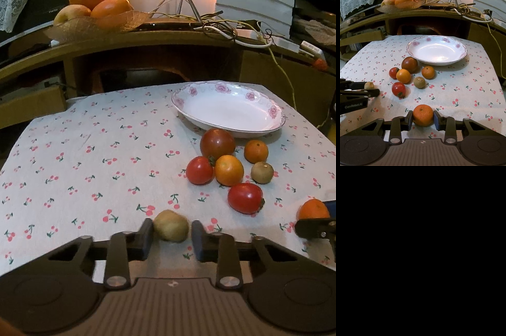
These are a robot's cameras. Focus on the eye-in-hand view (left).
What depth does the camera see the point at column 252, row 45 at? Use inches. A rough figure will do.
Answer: 14 in from the camera.
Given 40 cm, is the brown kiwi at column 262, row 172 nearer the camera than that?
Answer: Yes.
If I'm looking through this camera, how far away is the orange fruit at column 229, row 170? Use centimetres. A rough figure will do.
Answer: Depth: 19 cm.
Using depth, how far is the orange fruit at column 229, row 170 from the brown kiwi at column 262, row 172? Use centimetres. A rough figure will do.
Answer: roughly 4 cm
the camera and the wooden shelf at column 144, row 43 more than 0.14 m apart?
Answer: Yes.
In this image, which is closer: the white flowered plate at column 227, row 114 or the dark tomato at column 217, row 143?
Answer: The dark tomato is in front.
